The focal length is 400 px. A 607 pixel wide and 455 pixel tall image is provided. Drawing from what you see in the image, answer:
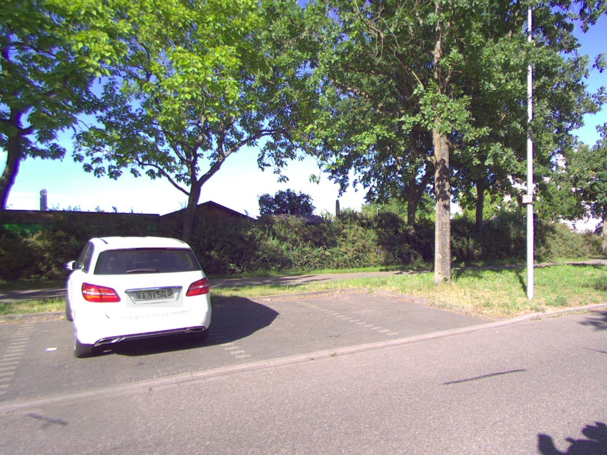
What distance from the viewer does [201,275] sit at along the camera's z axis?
5791 millimetres

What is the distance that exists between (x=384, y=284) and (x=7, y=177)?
39.1 ft

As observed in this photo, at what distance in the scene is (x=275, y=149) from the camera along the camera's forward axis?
2034cm

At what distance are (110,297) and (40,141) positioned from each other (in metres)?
15.4

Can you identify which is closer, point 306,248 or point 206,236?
point 206,236

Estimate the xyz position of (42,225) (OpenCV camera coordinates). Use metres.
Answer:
(-8.64, -0.07, 13.49)

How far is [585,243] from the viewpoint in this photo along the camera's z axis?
32.3 metres

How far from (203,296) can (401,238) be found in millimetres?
16391

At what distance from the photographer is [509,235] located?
1008 inches

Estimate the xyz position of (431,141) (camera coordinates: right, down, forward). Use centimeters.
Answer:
(343, -223, 1052)

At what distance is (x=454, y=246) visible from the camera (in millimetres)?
21243

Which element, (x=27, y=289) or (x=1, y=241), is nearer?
(x=27, y=289)

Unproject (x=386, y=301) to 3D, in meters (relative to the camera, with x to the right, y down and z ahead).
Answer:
(1.97, 1.70, 9.32)

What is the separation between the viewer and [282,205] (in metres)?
26.3

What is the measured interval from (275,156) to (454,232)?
1071cm

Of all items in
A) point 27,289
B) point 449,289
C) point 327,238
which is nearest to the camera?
point 449,289

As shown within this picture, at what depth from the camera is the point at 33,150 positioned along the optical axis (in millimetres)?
17590

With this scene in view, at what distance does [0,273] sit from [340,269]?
11278 mm

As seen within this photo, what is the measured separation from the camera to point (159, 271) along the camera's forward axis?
17.8ft

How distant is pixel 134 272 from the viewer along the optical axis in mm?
5230

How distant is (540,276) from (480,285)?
156 inches

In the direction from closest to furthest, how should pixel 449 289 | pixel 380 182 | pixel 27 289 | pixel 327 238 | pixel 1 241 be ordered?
pixel 449 289, pixel 27 289, pixel 1 241, pixel 327 238, pixel 380 182

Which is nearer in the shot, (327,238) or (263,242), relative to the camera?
(263,242)
